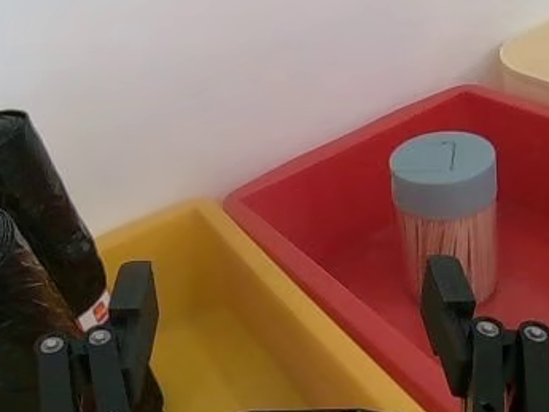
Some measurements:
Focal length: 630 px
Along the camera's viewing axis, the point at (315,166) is 35.8 centimetres out.
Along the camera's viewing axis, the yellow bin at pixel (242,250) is 30.3 centimetres out.
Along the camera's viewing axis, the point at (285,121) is 37.0 centimetres out.
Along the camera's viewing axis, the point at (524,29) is 44.9 centimetres out.
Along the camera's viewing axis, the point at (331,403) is 25.7 centimetres out.
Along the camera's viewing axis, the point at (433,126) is 39.4 centimetres out.
